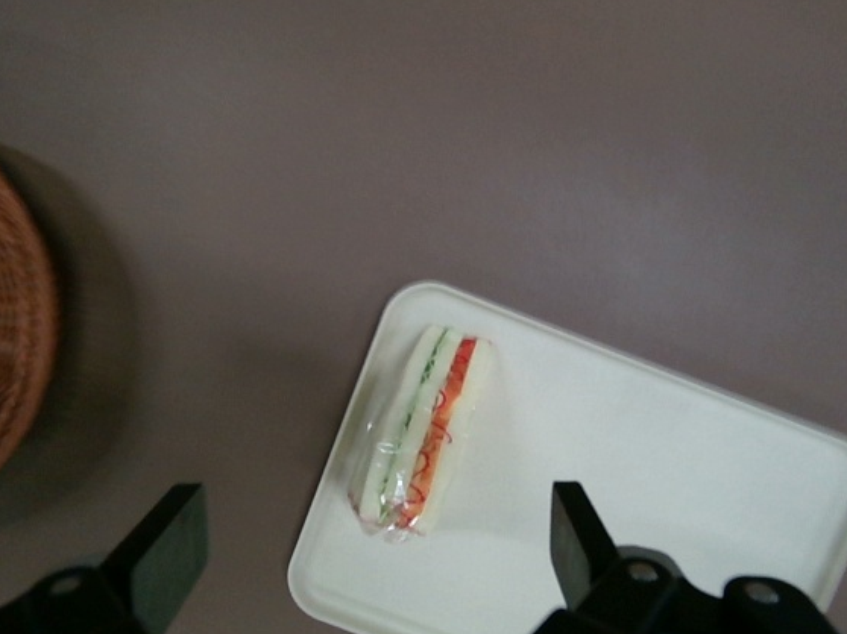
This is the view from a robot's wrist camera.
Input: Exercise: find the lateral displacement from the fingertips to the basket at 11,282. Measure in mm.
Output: 300 mm to the left, roughly.
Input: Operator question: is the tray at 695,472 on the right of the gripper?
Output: Yep.
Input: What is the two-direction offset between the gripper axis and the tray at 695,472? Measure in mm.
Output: Shift 188 mm to the right and 119 mm down.
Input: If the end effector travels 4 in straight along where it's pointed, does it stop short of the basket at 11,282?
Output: Yep.
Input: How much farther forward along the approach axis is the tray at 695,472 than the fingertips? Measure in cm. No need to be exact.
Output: Roughly 24 cm ahead of the tips.
